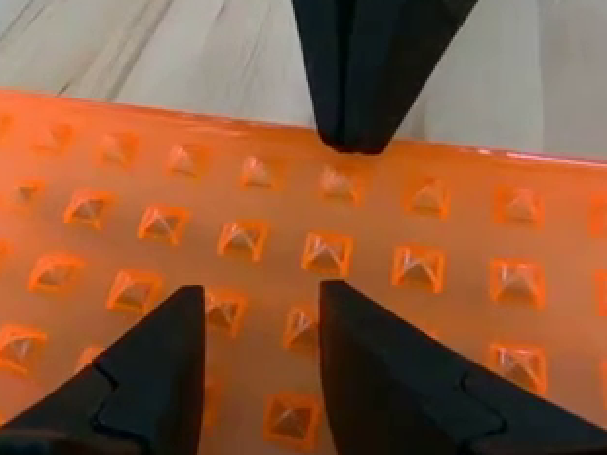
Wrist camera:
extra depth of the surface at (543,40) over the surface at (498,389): 160 mm.
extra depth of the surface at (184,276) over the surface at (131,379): 66 mm.
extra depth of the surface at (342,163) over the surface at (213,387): 33 mm.
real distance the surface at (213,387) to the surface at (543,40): 178 mm.
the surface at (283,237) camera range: 141 mm.
